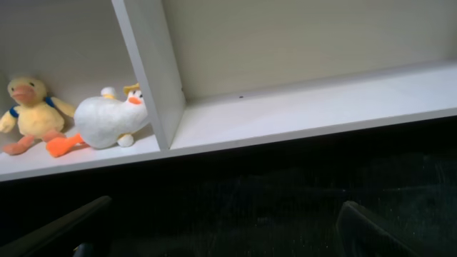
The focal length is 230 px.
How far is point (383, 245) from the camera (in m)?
0.070
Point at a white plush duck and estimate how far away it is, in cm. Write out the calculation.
Pixel: (110, 118)
Opposite edges: (92, 98), (99, 148)
Size in the image = √((99 - 92)² + (148 - 98)²) = 50 px
Real size ≈ 7.3 cm
Distance from the camera = focal length · real size / size in the image = 230 · 7.3 / 50 = 33.6 cm
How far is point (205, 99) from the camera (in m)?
0.470
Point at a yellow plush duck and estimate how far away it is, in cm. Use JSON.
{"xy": [36, 114], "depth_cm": 38.8}
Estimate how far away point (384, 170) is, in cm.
33.5
